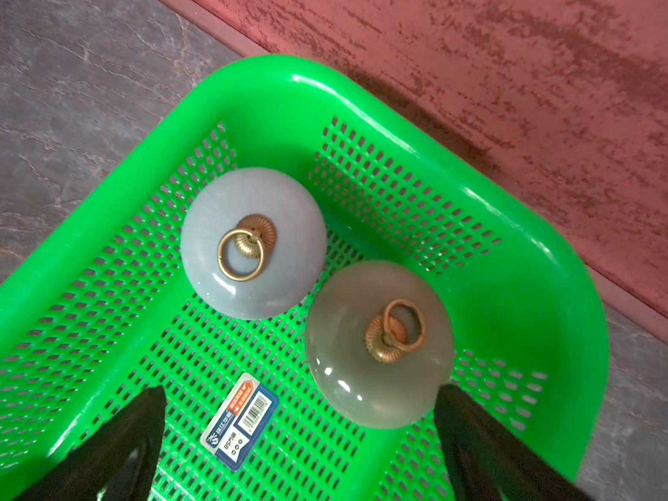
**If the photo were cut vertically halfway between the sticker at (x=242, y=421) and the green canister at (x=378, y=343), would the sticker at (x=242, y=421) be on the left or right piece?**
left

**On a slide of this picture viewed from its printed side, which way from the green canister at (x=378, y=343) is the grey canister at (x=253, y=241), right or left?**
left

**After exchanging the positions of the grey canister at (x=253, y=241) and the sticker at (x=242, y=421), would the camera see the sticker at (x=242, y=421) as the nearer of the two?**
yes

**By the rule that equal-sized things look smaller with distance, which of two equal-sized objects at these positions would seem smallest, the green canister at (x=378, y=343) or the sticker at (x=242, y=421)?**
the sticker

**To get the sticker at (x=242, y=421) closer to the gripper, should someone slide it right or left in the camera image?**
right

